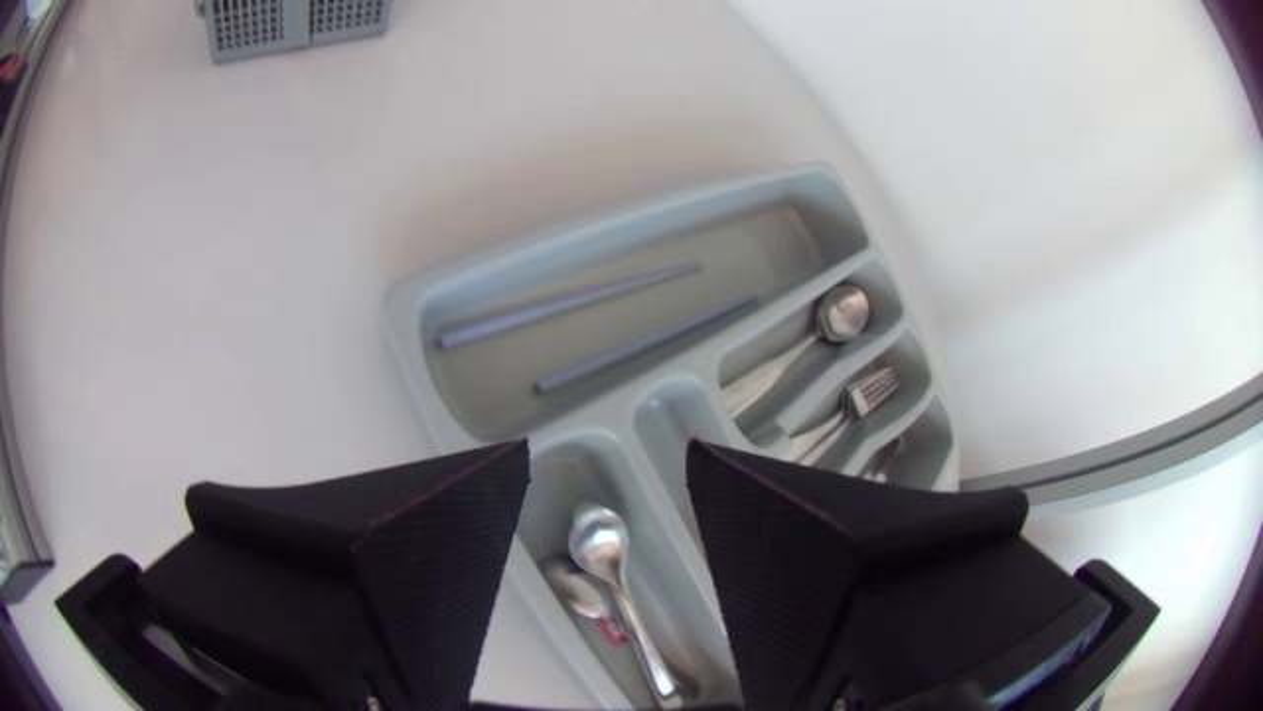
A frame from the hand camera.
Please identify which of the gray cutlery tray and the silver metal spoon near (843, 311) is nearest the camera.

the gray cutlery tray

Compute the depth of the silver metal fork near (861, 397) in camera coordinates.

13 inches

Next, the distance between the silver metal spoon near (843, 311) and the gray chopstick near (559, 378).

9 inches

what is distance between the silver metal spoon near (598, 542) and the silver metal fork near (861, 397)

10 inches

